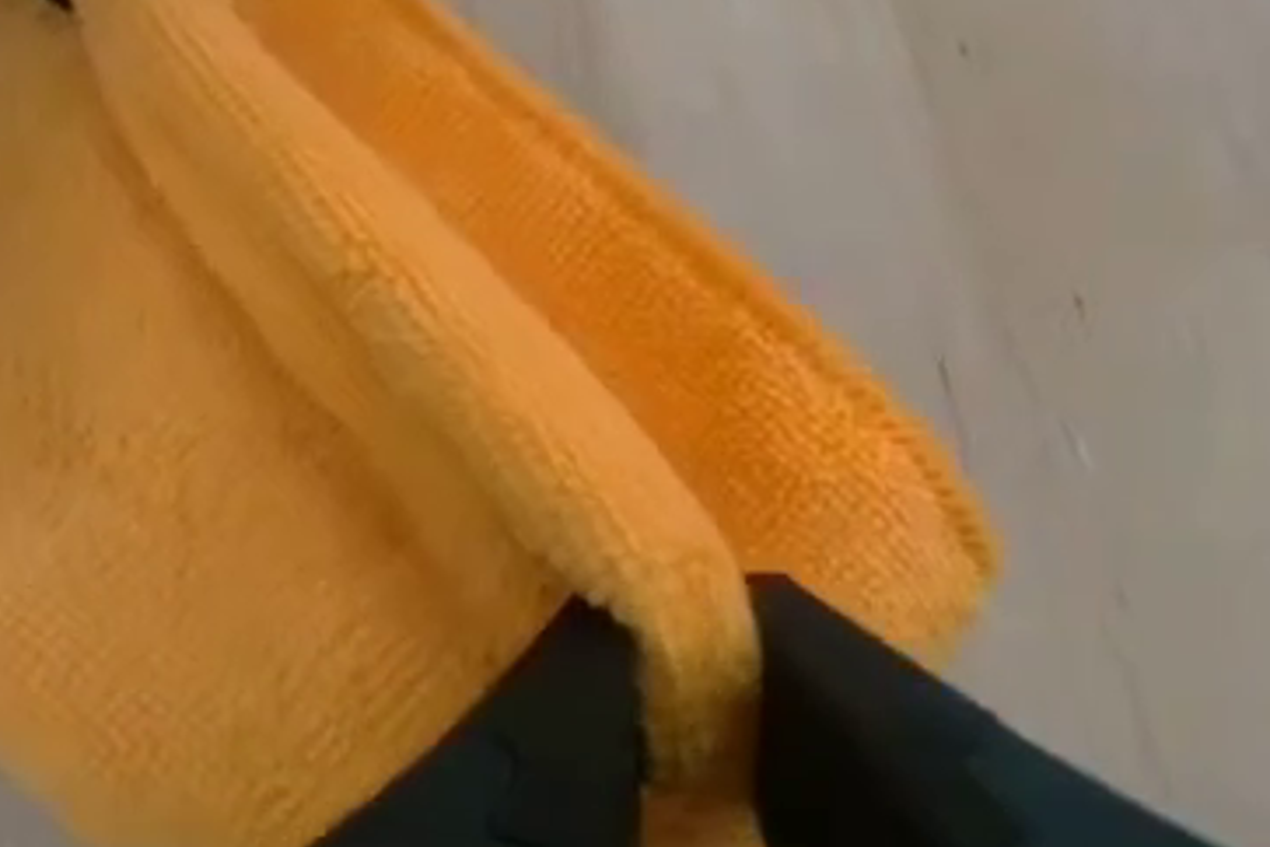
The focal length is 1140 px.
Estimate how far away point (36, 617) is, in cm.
12.5
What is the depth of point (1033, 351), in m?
0.16
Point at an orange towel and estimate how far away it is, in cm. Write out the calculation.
Pixel: (204, 348)
Edges: (1, 760), (550, 106)
Size in pixels = √((550 - 1)² + (760 - 106)²) = 854 px
Physical size ≈ 10.0 cm
Depth = focal length · physical size / size in pixels = 1140 · 10.0 / 854 = 13.3 cm
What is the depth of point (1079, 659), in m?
0.14
